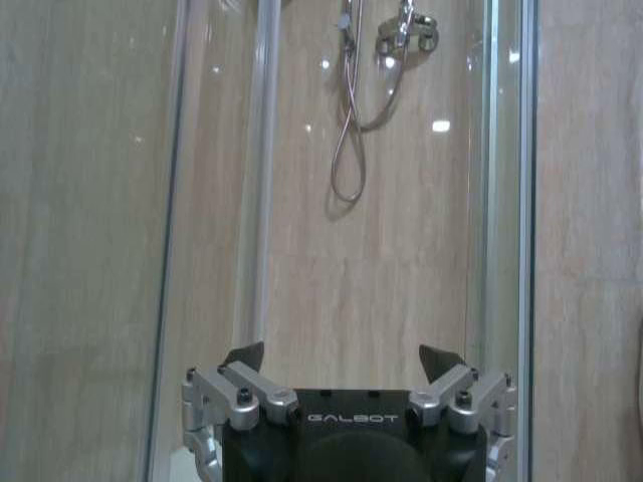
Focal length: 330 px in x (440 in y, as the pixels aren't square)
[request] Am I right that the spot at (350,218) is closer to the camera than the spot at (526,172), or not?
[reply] no
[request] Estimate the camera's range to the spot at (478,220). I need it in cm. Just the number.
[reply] 96.3
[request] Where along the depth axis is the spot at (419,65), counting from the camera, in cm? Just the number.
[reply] 109.1
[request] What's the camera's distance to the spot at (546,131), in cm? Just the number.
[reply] 97.5
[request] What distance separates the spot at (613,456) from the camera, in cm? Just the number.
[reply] 86.3
